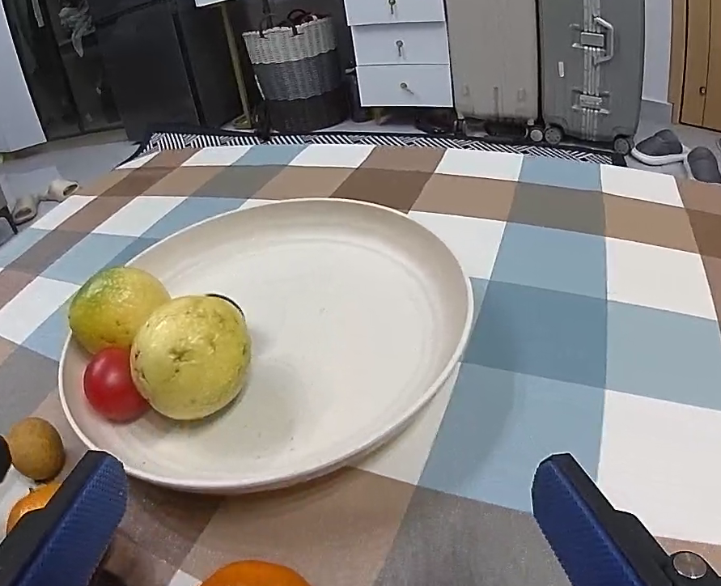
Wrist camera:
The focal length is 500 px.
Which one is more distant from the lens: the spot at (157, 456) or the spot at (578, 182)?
spot at (578, 182)

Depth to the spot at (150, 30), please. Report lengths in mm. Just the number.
1876

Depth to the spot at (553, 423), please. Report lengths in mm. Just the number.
191

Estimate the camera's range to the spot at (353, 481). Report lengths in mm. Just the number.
183

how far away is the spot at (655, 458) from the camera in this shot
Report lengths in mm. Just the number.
168

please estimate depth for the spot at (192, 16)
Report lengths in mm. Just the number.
1843

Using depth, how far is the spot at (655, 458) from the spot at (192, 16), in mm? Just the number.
2269

